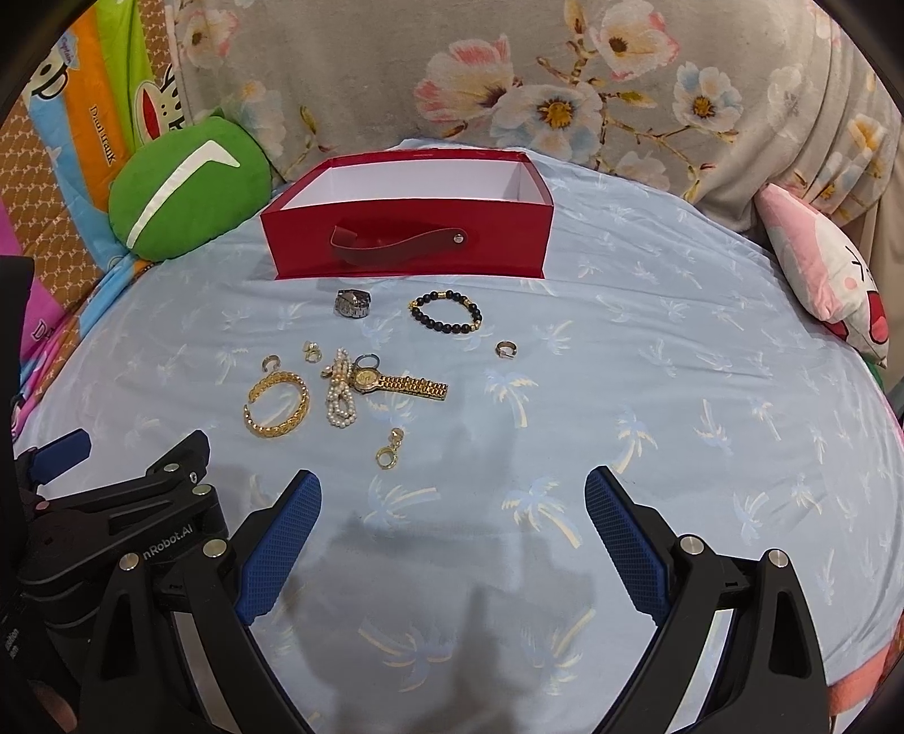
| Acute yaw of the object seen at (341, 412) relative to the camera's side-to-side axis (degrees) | 71° |
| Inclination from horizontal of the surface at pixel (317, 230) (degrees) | 88° |
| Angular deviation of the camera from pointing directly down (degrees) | 44° |
